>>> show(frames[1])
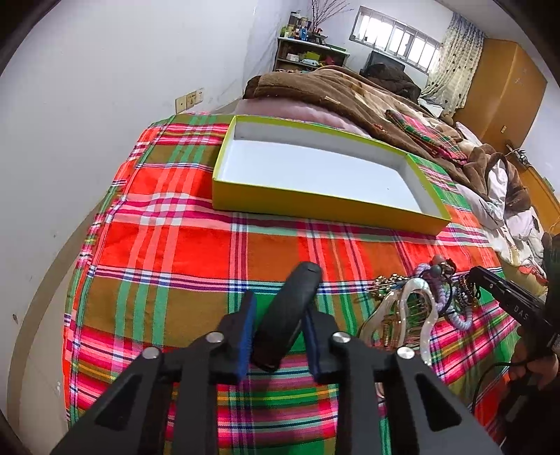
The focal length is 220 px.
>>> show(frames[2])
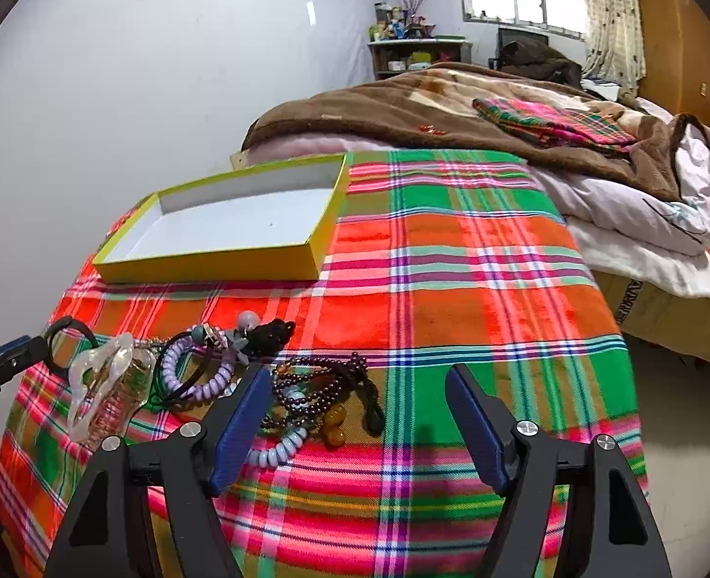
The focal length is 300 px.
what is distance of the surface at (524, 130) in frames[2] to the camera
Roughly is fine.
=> about 47 centimeters
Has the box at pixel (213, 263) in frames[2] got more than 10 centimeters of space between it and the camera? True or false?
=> true
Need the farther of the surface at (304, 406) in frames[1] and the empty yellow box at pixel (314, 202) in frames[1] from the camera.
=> the empty yellow box at pixel (314, 202) in frames[1]
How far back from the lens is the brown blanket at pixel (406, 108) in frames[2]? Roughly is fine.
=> about 55 centimeters
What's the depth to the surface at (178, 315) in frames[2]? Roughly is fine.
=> about 20 centimeters
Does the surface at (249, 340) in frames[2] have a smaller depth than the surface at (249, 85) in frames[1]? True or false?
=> true
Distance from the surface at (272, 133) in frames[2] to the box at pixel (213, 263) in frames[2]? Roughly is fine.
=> about 42 centimeters
